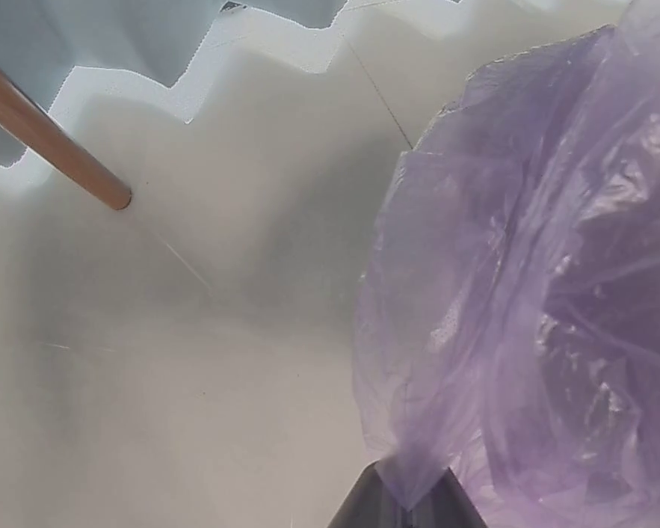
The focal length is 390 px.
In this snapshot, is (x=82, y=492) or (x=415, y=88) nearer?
(x=82, y=492)

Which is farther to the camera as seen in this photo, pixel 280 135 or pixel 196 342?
pixel 280 135

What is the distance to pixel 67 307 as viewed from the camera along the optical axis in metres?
0.379

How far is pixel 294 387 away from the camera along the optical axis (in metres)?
0.354

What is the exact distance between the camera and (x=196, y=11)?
389mm

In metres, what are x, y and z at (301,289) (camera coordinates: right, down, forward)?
(-0.028, 0.025, 0.379)

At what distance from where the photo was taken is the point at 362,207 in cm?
40.3

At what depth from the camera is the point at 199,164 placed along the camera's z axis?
41.9 centimetres

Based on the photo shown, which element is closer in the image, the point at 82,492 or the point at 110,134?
the point at 82,492

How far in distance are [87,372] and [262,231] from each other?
0.231m

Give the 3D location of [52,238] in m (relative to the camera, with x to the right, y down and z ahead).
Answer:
(-0.316, -0.027, 0.399)

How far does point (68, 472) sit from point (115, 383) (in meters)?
0.111

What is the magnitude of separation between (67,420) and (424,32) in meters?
0.629

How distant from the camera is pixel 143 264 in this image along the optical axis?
39.0 centimetres

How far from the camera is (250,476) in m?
0.332

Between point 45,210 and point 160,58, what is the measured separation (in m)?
0.218

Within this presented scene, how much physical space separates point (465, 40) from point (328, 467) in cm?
54.9

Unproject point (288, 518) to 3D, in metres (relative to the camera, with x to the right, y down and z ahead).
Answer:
(-0.044, 0.232, 0.319)

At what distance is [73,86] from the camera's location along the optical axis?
451 millimetres

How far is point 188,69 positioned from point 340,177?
0.249m

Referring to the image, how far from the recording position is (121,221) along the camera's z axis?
40.3 cm
